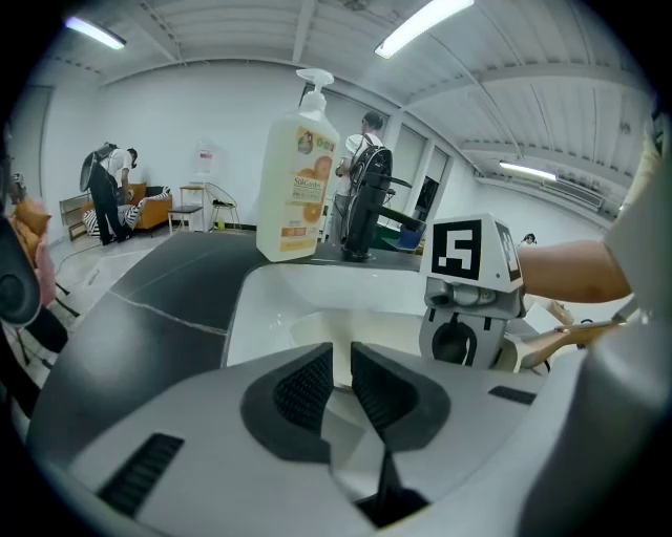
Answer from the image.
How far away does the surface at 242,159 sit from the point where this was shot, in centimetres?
190.0 cm.
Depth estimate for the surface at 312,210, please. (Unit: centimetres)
23.8 cm.
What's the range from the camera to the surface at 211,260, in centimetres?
20.4 cm.
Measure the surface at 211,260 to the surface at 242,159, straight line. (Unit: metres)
2.650 m.
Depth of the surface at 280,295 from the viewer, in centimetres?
27.0 cm.
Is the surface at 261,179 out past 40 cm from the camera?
No.
